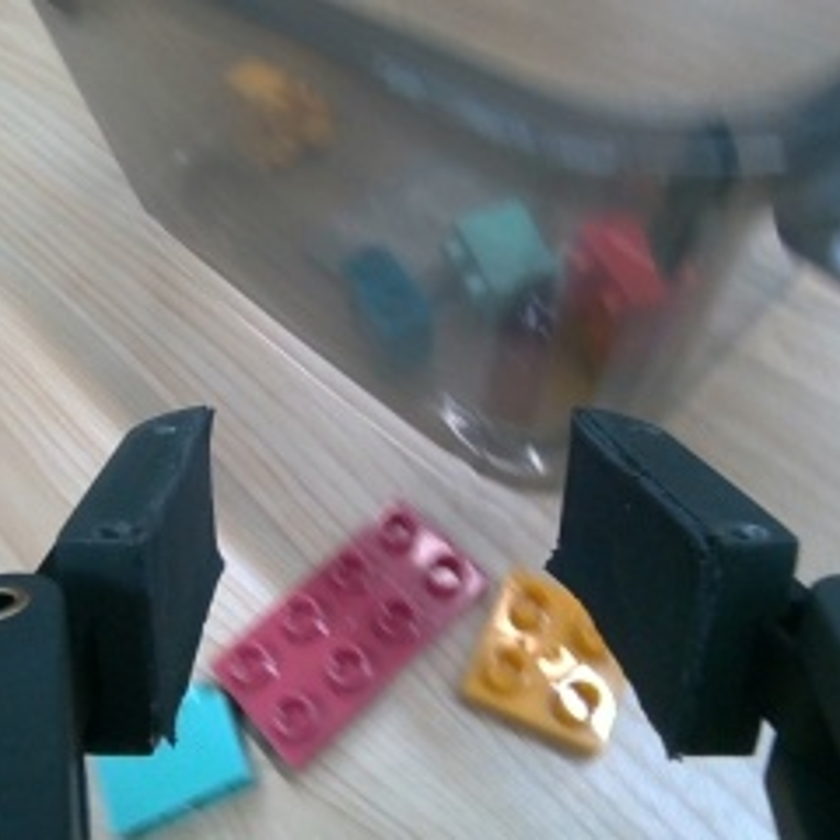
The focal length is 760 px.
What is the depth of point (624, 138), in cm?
8.5
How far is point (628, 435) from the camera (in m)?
0.090
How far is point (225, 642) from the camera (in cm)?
19.2
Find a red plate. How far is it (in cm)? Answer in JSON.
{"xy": [348, 635], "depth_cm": 17.8}
